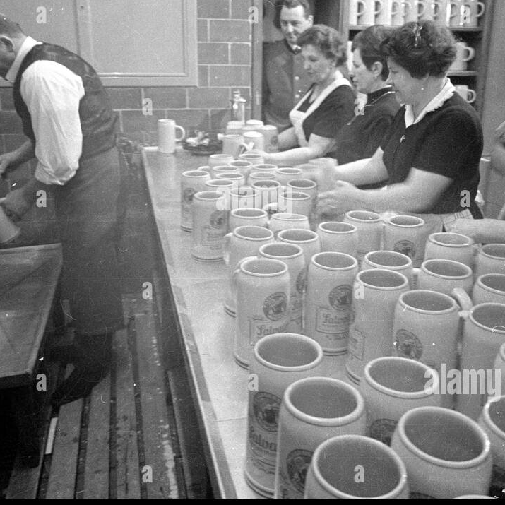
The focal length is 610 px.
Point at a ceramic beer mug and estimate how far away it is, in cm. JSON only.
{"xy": [269, 397], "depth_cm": 91.8}
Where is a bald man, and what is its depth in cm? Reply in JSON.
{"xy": [63, 175], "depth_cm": 236.8}
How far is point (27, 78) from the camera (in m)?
2.196
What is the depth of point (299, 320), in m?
1.208
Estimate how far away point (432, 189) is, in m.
1.813
